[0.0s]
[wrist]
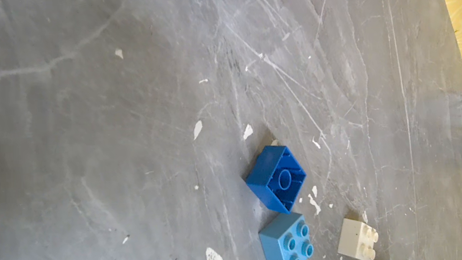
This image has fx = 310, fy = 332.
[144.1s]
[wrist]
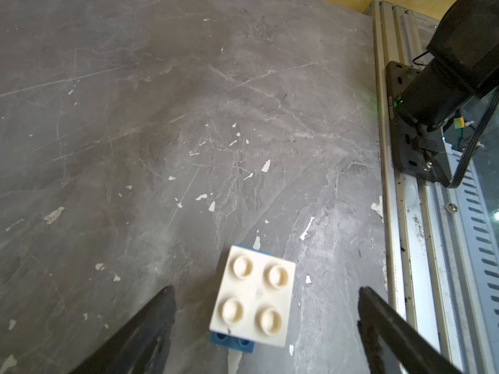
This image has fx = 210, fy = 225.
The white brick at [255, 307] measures 3.1 cm across.
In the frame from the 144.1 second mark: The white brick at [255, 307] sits 8.8 cm from the camera.
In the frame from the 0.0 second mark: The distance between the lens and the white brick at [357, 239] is 28.3 cm.
